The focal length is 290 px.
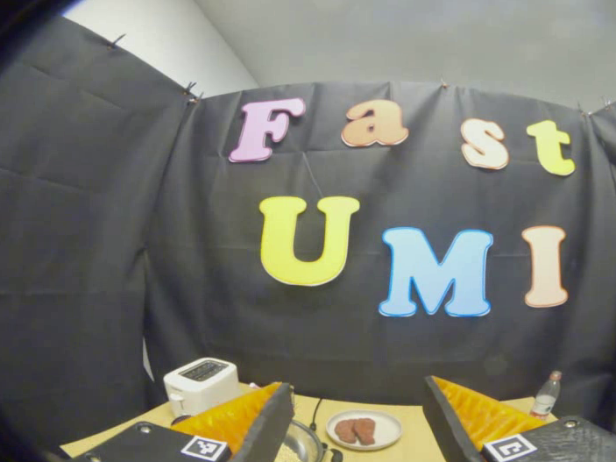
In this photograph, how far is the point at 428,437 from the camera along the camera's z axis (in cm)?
46.9

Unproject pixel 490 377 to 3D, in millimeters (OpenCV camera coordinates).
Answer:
(601, 571, 680)

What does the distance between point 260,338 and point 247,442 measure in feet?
2.894

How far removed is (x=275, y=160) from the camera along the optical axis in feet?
3.261

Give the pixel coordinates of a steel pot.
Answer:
(297, 461)

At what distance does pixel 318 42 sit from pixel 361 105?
4.905 feet

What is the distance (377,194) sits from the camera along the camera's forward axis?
2.920 feet

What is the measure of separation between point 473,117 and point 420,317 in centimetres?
87.4

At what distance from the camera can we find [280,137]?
3.308 feet

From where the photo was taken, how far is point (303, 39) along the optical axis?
1825 millimetres

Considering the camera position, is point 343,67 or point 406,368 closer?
point 406,368

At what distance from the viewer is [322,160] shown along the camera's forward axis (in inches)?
37.55

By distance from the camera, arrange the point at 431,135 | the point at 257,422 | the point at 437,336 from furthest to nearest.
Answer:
the point at 431,135, the point at 437,336, the point at 257,422

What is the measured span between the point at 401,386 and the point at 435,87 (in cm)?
129.8

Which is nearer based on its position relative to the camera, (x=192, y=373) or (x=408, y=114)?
(x=192, y=373)

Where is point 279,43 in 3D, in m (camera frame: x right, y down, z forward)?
(-0.336, -1.825, 1.895)

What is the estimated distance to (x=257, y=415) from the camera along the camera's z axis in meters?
0.100

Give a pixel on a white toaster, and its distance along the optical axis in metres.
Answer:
[200,385], 0.569 metres

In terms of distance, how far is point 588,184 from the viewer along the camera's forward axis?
69.0 cm
